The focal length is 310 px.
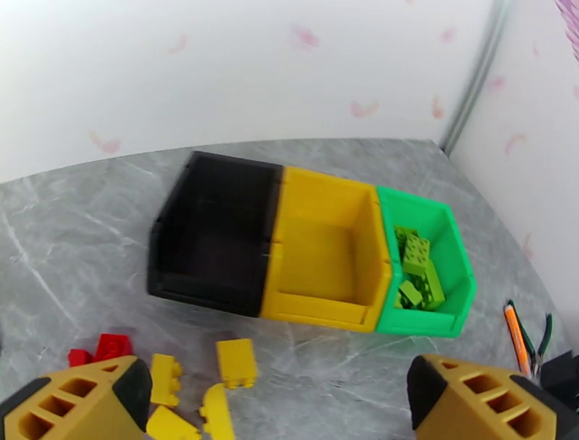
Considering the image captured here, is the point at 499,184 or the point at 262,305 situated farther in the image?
the point at 499,184

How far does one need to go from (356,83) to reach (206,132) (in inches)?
11.46

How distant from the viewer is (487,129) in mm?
573

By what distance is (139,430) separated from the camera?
0.074 meters

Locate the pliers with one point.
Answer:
(547, 333)

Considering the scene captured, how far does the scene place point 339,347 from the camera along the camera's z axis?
12.22 inches

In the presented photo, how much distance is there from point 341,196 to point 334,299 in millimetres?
131

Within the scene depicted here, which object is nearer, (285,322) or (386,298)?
(386,298)

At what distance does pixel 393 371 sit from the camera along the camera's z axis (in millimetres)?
295

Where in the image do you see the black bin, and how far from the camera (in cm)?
[210,239], 37.7 cm

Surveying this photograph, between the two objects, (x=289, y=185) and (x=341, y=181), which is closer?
(x=289, y=185)

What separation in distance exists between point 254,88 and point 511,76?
0.584 m

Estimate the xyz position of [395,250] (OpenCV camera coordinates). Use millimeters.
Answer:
(123, 25, 309)

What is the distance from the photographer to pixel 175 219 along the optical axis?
12.82 inches

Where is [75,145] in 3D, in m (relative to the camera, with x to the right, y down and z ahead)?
(-0.349, -0.139, 0.413)

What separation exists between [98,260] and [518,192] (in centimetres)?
80.7

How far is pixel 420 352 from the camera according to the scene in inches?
12.41

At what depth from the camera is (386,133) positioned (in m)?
0.633

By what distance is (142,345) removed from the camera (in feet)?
0.899
